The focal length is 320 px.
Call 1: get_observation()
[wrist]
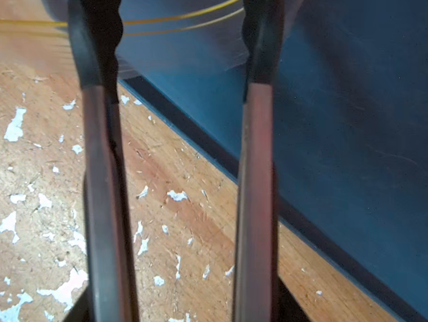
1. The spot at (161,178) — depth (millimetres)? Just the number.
193
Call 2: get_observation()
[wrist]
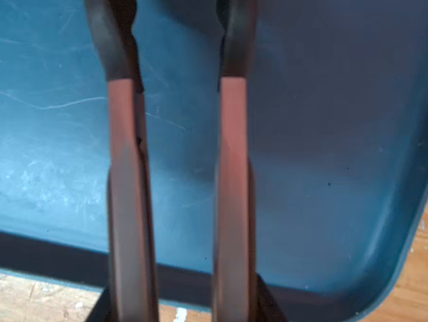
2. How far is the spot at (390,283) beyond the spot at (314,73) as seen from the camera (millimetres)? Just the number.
24
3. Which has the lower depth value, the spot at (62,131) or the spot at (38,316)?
spot at (62,131)
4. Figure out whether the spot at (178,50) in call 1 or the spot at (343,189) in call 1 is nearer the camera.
spot at (178,50) in call 1
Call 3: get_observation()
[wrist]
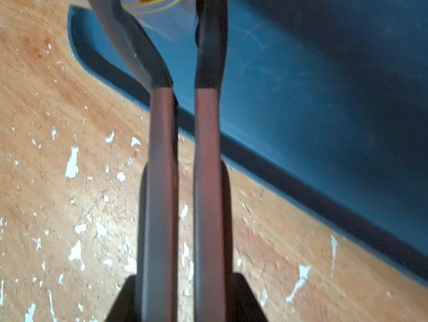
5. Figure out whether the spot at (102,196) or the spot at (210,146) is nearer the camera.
spot at (210,146)
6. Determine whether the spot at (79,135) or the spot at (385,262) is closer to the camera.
spot at (385,262)
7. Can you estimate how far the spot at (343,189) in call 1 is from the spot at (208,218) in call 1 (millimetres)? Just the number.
83
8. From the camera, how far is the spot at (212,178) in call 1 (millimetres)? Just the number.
197
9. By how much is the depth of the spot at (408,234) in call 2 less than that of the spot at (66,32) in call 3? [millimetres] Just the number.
45
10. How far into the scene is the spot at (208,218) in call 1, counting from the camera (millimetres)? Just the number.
202
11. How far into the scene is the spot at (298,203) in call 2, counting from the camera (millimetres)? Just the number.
158
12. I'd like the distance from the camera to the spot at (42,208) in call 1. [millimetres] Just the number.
187
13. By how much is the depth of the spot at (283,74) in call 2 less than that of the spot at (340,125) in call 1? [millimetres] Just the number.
58
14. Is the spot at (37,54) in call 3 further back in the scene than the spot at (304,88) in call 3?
yes
